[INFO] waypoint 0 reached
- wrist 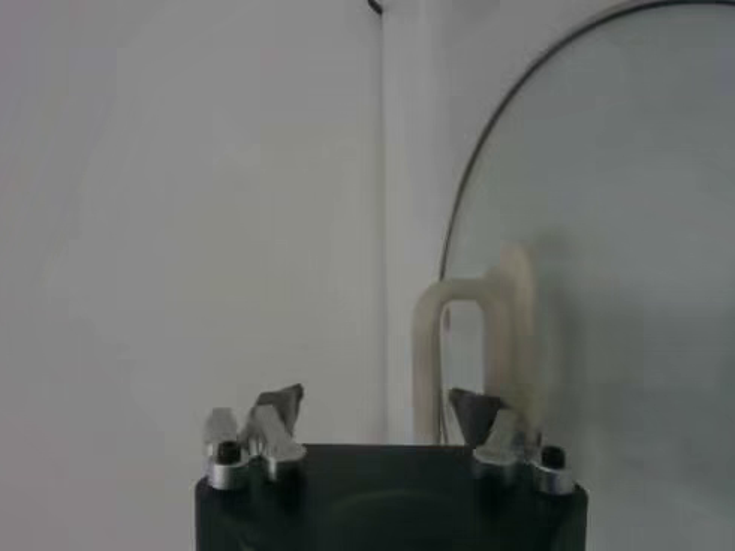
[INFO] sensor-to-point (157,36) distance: 0.466 meters.
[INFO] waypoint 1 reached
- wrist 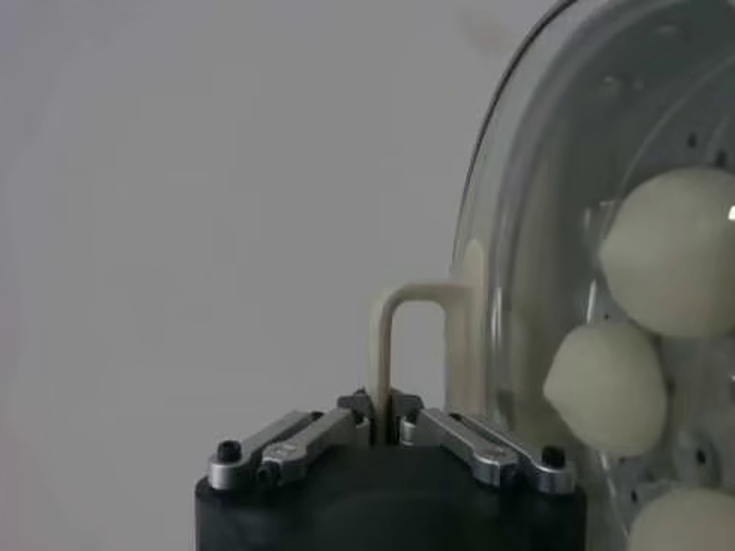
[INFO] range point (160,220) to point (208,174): 0.072 meters.
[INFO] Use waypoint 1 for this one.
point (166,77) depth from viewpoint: 0.539 meters.
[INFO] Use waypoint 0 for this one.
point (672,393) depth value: 0.169 meters.
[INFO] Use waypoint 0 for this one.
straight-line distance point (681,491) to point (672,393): 0.034 meters.
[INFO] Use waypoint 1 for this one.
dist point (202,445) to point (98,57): 0.436 meters.
